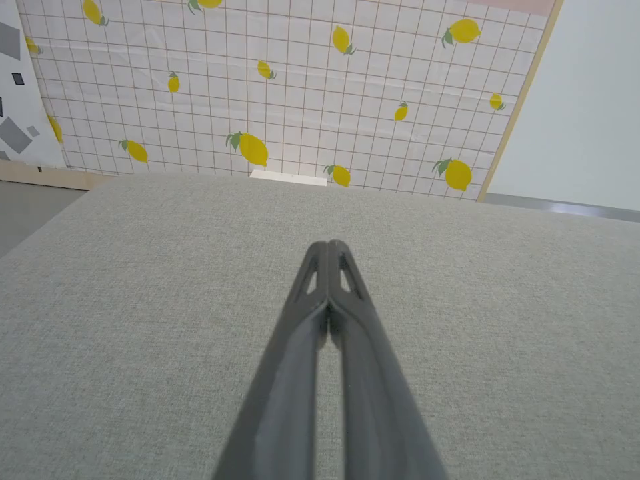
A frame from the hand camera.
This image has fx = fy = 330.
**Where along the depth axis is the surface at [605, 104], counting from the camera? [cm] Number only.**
98.2

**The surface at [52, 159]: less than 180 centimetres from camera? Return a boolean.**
True

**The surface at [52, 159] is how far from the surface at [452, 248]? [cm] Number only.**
118.4

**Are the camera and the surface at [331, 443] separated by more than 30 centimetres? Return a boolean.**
False

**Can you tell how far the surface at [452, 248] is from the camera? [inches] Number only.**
13.6

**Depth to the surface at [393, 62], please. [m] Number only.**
0.791

